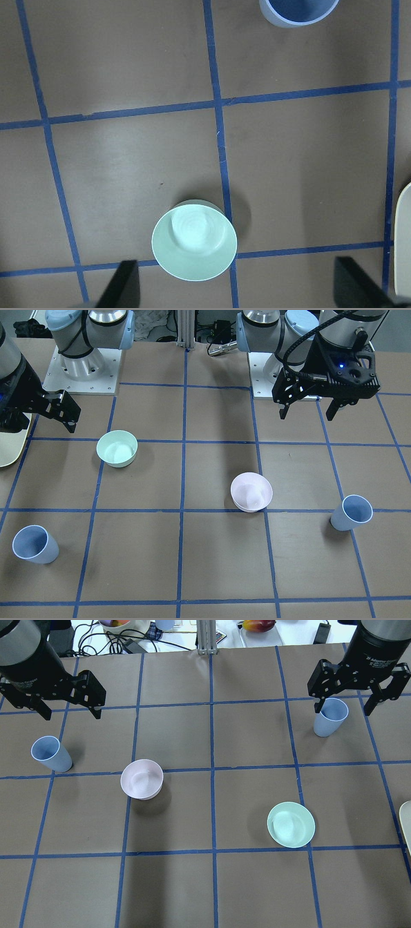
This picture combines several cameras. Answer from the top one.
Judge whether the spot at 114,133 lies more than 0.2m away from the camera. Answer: yes
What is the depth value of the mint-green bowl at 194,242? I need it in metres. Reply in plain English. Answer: 0.494m or so.
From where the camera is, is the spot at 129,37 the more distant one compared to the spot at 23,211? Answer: no
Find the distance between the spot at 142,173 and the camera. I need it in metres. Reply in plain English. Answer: The spot at 142,173 sits about 0.470m away.
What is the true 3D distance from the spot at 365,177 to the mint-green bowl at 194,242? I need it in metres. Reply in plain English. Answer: I'd say 0.268m.
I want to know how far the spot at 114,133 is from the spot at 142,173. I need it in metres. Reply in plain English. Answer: Looks like 0.069m.
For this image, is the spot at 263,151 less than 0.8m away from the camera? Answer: yes
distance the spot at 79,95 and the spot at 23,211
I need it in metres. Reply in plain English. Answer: Estimated: 0.206m.
